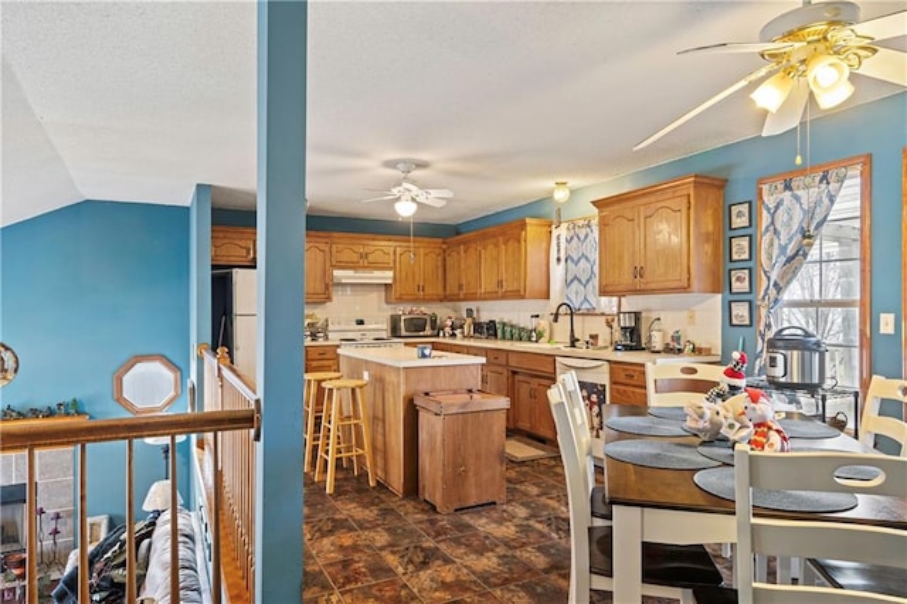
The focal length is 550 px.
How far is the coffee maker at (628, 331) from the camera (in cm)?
496.5
